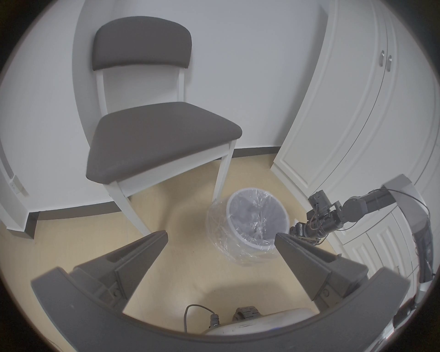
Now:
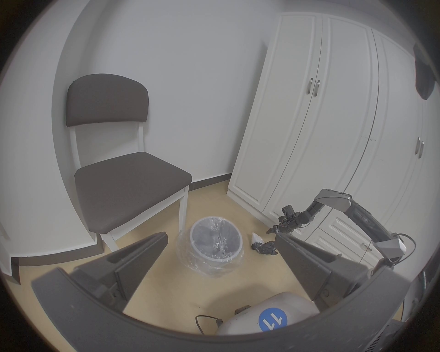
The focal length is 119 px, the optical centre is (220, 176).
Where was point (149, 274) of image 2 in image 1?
[170, 241]
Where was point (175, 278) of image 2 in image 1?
[197, 251]
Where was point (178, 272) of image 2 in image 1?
[201, 246]
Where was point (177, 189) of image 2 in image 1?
[221, 140]
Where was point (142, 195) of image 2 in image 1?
[170, 138]
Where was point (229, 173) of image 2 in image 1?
[278, 146]
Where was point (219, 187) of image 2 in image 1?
[263, 160]
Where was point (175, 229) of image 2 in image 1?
[209, 196]
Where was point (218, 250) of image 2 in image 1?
[255, 231]
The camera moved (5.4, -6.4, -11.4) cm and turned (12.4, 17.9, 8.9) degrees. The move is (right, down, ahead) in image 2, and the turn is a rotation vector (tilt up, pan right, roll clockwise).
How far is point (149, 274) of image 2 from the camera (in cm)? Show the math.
Match in image 1: (170, 241)
Lens distortion: too large to triangulate
Depth ≈ 41.4 cm
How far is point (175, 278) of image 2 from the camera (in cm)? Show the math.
Match in image 1: (197, 251)
Lens distortion: too large to triangulate
Depth ≈ 44.1 cm
